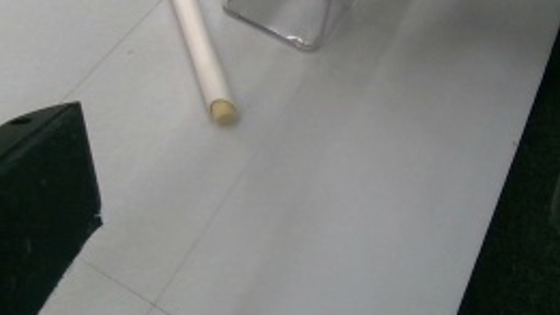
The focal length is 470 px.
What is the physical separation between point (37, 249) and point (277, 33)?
0.196m

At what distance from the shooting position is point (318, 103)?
0.750 ft

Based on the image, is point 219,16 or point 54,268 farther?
point 219,16

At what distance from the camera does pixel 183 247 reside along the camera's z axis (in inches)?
7.52

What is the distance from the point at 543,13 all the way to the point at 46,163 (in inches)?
11.38

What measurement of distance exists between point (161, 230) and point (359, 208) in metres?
0.085

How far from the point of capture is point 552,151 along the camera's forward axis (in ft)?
0.786

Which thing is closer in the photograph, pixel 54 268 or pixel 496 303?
pixel 54 268

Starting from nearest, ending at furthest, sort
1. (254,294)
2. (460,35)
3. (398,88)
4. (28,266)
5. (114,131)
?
(28,266) → (254,294) → (114,131) → (398,88) → (460,35)

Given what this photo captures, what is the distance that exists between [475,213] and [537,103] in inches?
3.79

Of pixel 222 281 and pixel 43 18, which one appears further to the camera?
pixel 43 18

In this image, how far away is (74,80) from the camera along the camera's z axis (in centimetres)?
22.7

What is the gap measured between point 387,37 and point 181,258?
0.518ft

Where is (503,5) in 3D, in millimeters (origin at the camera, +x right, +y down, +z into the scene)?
(132, -90, 271)

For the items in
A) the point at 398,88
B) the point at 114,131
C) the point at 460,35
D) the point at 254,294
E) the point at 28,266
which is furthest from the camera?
the point at 460,35

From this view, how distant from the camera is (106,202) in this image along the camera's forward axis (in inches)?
7.80

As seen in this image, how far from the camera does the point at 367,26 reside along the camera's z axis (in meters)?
0.255

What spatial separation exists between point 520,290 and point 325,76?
0.467 ft

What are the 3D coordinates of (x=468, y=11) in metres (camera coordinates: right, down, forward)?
(0.109, -0.084, 0.266)

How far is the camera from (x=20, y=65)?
228 millimetres

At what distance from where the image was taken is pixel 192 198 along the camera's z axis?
7.93 inches

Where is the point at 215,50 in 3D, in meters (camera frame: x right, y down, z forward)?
(-0.033, -0.055, 0.240)

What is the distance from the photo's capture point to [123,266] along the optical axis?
18.6 centimetres
